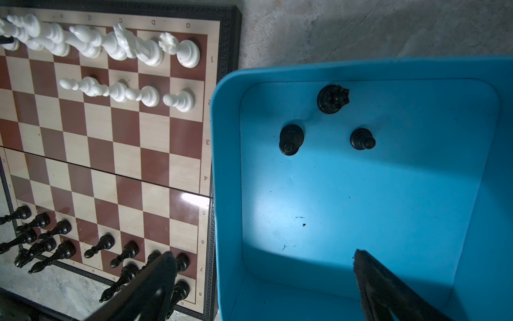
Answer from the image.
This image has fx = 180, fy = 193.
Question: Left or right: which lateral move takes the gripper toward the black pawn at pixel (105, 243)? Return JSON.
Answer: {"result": "left"}

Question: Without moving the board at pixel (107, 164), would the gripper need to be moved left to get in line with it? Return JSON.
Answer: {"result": true}

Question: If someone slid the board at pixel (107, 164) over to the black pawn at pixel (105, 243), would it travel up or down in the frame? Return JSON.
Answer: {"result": "down"}

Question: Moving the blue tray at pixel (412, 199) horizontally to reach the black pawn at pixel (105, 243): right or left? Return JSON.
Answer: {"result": "left"}

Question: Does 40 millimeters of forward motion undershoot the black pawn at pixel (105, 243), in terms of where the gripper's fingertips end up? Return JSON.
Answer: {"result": true}

